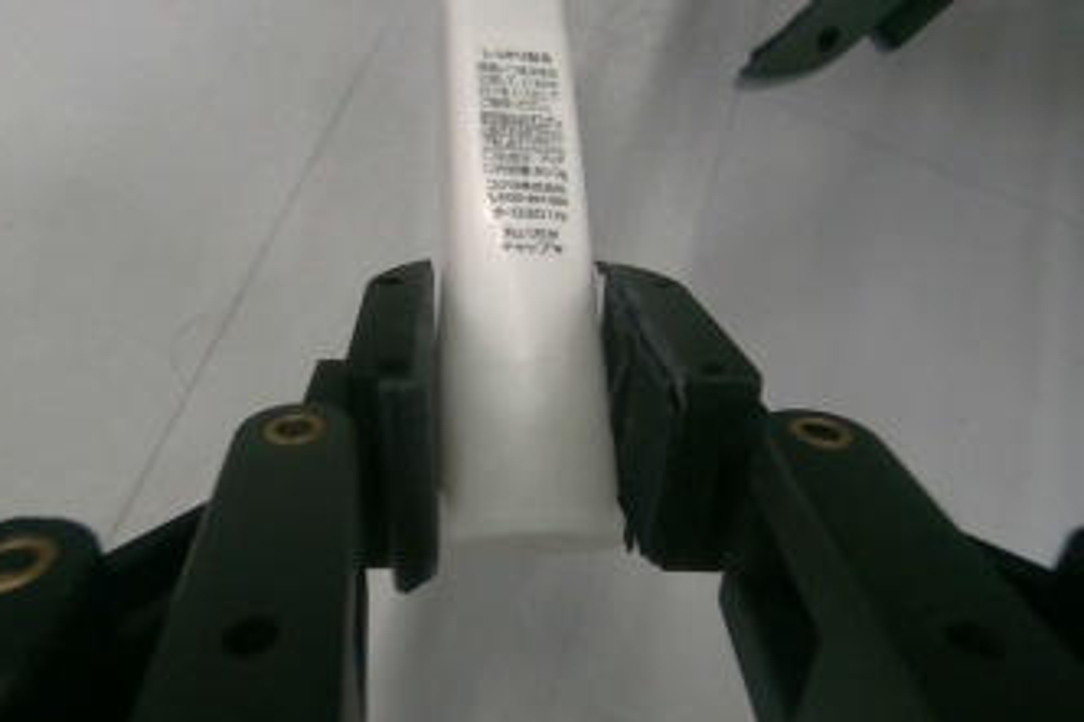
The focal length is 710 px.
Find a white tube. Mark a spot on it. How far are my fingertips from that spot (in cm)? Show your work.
Where the fingertips would meet: pixel (501, 361), depth: about 10.8 cm
White tube: pixel (514, 246), depth: about 8.6 cm
Ahead = object depth - fingertip depth = 8.6 - 10.8 = -2.2 cm
Right of the fingertips: about 0.1 cm
Down from the fingertips: about -1.3 cm
Total distance = sqrt(ahead^2 + right^2 + down^2) = sqrt((-2.2)^2 + 0.1^2 + (-1.3)^2) = 2.6 cm
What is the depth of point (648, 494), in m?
0.07
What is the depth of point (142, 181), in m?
0.16
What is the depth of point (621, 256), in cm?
16.9
